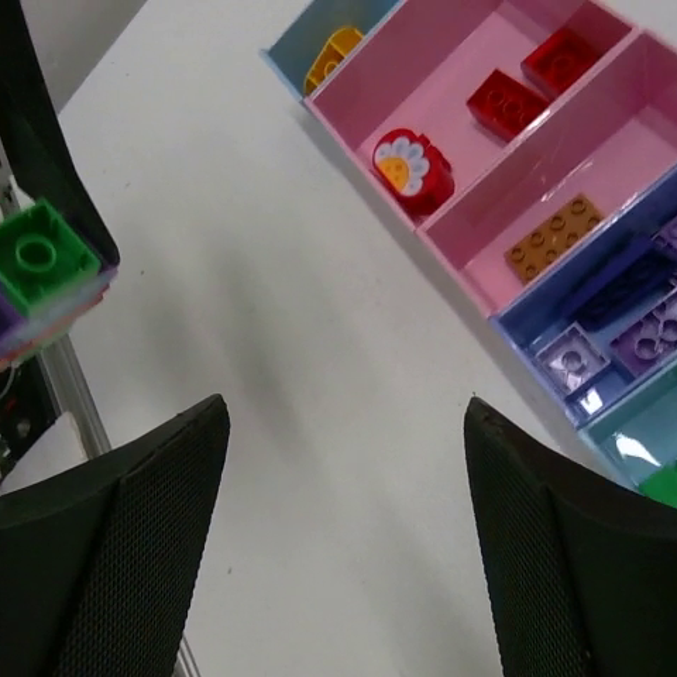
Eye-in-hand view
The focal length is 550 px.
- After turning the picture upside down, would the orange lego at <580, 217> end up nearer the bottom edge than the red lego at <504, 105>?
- no
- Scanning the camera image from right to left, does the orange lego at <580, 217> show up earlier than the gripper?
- yes
